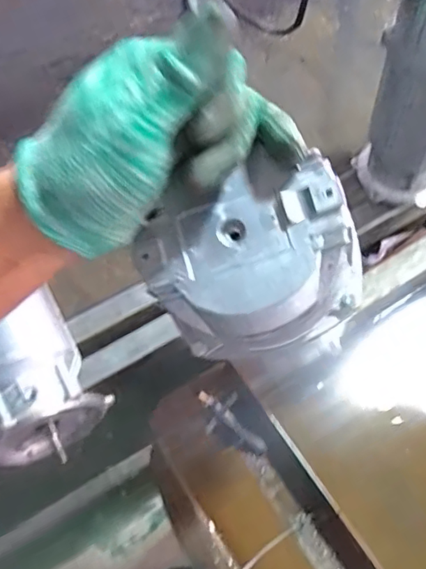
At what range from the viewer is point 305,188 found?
0.29 meters

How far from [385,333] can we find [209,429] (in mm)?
326

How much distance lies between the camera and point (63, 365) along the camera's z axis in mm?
596

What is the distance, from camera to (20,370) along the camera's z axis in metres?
0.56

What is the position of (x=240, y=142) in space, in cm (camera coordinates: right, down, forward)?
(1.4, -7.0, 27.0)

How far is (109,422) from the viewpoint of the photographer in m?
1.47

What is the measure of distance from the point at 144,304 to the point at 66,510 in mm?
740

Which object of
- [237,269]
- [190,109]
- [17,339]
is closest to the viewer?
[190,109]

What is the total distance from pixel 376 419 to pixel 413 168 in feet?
1.21

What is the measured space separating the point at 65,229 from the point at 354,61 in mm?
836

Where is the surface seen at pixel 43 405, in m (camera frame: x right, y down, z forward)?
(-0.168, 0.121, 0.544)

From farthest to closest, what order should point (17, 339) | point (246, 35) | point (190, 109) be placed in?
point (246, 35)
point (17, 339)
point (190, 109)

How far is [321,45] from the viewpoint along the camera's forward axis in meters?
0.97

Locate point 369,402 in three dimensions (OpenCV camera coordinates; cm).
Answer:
(23.8, 17.9, 79.8)

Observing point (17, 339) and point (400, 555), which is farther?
point (400, 555)

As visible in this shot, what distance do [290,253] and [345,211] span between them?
37 millimetres

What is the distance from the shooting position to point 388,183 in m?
0.78

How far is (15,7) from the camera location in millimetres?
1073

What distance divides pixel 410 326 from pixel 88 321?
1.501 feet

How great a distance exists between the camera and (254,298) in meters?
0.29

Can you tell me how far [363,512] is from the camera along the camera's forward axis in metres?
0.77

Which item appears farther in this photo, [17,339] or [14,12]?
[14,12]

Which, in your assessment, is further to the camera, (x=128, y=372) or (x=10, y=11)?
(x=10, y=11)
